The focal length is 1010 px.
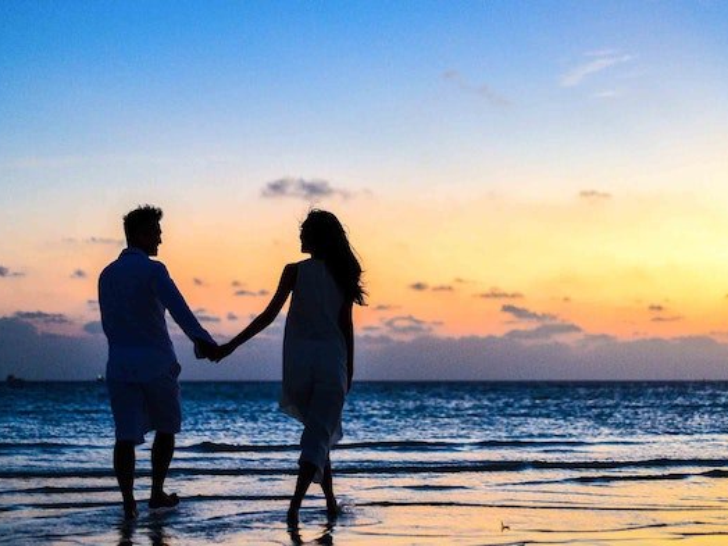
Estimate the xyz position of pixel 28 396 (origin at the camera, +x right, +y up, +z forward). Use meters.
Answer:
(-21.63, -7.98, 65.71)

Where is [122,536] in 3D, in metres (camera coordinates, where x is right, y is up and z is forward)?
(-1.46, -1.60, 6.18)

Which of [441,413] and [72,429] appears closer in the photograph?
[72,429]

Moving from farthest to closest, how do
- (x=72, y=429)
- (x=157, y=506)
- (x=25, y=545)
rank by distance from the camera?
(x=72, y=429) > (x=157, y=506) > (x=25, y=545)

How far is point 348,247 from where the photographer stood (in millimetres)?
6798

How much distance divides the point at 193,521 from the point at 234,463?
6.72 meters

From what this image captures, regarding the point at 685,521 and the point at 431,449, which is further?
the point at 431,449

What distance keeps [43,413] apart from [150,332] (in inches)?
1421

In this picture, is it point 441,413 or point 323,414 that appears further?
point 441,413

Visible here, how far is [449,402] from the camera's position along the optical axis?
2403 inches

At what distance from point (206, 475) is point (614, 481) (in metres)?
4.32

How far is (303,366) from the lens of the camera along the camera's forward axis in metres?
6.67

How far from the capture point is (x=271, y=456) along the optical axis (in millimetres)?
15276

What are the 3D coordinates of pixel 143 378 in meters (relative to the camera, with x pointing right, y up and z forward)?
(-1.45, -0.69, 6.68)

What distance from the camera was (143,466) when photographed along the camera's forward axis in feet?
39.9

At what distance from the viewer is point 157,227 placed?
22.9ft

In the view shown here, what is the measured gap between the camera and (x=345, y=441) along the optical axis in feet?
66.5

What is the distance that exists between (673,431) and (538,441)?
892 centimetres

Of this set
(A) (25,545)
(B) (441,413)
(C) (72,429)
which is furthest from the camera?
(B) (441,413)

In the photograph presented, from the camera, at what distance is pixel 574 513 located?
7.44 meters

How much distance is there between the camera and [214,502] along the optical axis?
821 centimetres

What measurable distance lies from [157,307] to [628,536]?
3.36m

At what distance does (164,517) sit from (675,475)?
243 inches
